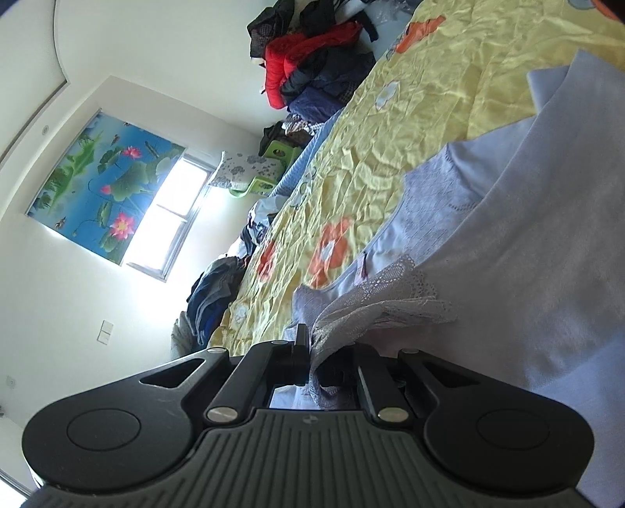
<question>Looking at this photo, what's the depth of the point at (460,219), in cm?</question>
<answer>16.7 centimetres</answer>
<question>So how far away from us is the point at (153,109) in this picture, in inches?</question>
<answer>90.6 inches</answer>
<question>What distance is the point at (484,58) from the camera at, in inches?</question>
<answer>7.3 inches</answer>
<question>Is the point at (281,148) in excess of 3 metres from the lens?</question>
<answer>no</answer>
